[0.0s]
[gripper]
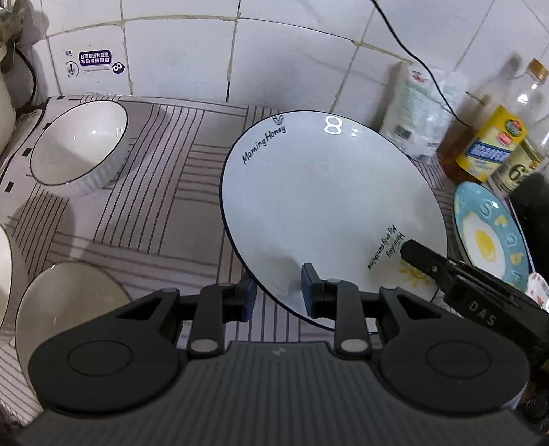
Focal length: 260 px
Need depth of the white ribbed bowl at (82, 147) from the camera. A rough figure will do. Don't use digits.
Twenty-two centimetres.

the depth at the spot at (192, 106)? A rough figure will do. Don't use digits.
Thirty-one centimetres.

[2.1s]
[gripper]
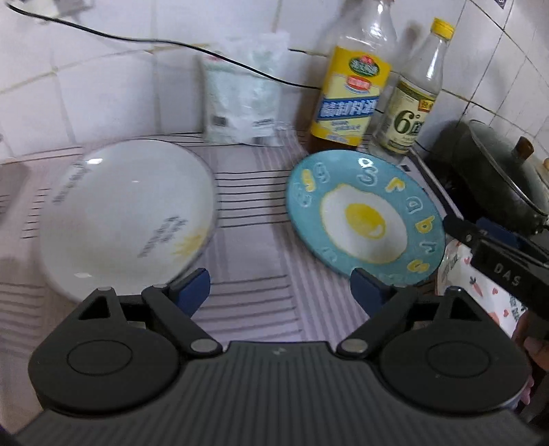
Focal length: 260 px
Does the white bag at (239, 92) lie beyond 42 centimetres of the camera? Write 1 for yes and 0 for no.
0

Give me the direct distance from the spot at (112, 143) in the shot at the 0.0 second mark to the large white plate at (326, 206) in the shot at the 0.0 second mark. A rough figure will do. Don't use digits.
Twenty-four centimetres.

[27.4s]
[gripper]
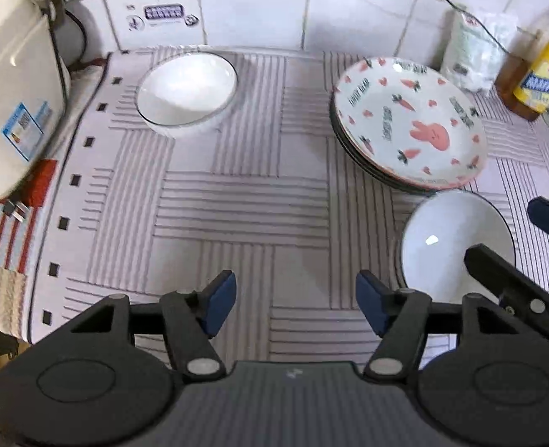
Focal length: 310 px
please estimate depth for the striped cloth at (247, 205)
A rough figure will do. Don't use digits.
Thirty-two centimetres.

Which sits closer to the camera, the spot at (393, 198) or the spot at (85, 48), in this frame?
The spot at (393, 198).

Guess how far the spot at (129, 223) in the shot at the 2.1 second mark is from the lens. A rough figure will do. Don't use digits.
Twenty-one centimetres.

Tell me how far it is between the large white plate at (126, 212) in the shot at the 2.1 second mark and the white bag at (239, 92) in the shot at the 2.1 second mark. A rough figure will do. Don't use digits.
Eighteen centimetres.

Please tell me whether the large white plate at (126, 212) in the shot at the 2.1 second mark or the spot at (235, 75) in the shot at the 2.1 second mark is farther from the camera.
The spot at (235, 75) in the shot at the 2.1 second mark.

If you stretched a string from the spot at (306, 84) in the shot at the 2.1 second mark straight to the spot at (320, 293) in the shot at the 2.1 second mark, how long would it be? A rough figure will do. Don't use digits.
Twenty-eight centimetres.

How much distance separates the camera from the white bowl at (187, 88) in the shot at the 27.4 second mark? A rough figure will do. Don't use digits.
Thirty-five centimetres.

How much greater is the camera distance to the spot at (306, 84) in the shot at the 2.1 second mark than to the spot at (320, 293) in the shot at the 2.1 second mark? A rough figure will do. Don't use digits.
Ten centimetres.

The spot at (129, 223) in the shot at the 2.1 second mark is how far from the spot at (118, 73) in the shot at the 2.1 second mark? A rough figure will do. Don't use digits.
Twenty centimetres.

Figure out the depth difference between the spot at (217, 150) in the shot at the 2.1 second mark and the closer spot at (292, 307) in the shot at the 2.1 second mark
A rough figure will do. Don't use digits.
Eleven centimetres.

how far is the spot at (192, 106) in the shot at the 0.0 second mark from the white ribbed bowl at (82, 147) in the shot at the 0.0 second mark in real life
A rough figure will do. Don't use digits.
Sixteen centimetres.

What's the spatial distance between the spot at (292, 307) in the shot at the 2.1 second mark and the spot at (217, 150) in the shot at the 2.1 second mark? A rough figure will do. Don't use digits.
Twenty-two centimetres.

